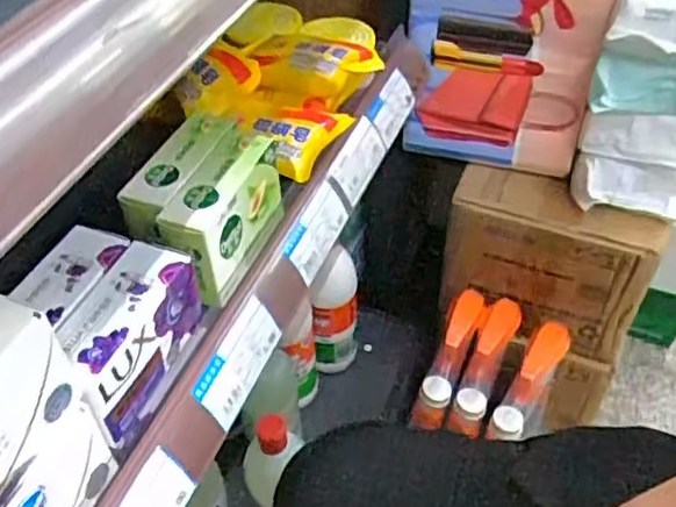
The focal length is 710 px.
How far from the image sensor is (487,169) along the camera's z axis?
32.34 inches

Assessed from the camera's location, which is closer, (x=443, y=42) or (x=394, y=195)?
(x=443, y=42)

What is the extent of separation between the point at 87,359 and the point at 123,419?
0.04 meters

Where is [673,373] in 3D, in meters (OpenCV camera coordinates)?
(0.495, 0.178, 1.046)

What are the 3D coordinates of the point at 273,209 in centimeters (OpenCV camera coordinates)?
(-4.3, -2.9, 47.3)

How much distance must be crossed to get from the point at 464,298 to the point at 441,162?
0.17 meters

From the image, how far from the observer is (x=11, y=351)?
26.5cm

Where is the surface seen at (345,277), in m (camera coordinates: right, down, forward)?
(0.009, 0.029, 0.854)

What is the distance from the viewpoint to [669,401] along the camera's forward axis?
3.365ft

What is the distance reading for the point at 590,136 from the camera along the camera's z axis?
2.338ft

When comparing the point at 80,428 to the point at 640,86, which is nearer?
the point at 80,428

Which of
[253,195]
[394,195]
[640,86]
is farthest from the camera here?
[394,195]

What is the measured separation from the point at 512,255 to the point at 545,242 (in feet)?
0.15

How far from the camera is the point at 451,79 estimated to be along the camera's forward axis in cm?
76.8

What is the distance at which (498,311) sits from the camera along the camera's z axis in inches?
31.54

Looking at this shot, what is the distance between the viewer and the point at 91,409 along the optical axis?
326 mm

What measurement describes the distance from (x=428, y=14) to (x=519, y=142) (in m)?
0.17

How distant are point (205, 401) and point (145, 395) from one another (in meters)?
0.05

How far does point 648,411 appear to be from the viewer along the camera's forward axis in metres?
1.02

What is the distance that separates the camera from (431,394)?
0.76 meters

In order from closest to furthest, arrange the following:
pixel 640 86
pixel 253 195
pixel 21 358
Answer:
pixel 21 358, pixel 253 195, pixel 640 86

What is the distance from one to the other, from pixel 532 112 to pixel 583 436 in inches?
15.98

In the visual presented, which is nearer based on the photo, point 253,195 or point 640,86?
point 253,195
